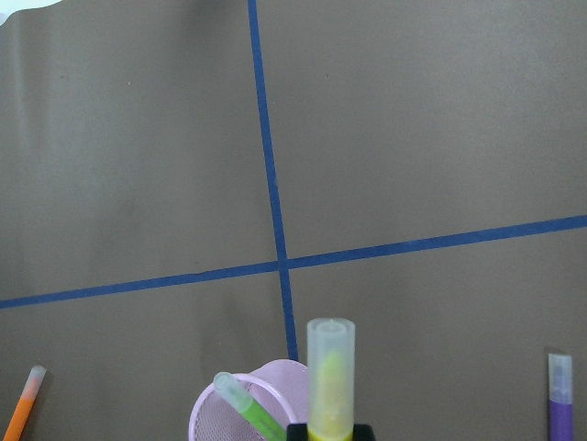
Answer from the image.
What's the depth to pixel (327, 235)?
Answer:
41.1 centimetres
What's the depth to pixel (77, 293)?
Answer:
49.8 centimetres
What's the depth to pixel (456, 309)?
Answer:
36.6 centimetres
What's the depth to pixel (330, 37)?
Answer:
44.0 centimetres
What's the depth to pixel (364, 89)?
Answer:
42.1 centimetres
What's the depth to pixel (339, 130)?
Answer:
42.3 centimetres
